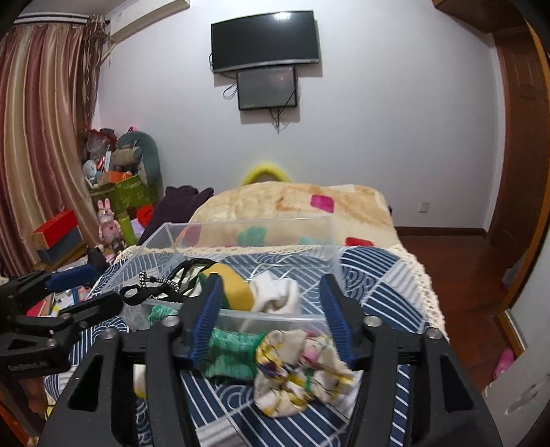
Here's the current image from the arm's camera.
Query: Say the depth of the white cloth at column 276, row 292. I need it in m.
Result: 0.187 meters.
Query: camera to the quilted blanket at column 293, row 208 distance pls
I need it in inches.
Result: 28.4 inches.
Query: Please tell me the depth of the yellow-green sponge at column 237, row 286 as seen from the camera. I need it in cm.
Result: 18.9 centimeters.
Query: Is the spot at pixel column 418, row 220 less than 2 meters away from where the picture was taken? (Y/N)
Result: Y.
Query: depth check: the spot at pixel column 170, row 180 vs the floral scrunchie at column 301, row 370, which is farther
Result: The spot at pixel column 170, row 180.
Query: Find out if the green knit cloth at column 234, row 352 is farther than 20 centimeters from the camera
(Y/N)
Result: N.
